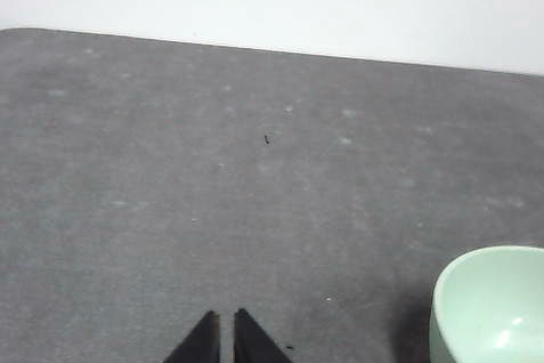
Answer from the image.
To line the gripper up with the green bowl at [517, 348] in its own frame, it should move 15.4 centimeters right and 10.1 centimeters down.
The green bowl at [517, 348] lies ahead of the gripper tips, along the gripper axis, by 12.9 centimeters.
